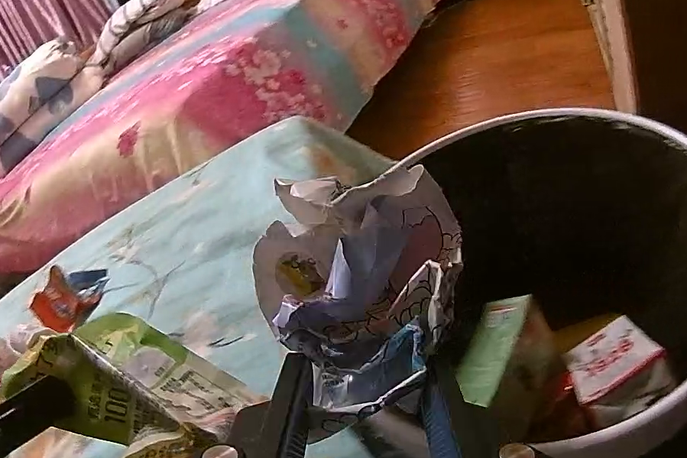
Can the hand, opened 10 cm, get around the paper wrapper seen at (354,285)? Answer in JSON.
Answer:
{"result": true}
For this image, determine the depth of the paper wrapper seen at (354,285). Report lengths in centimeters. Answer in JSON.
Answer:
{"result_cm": 11.6}
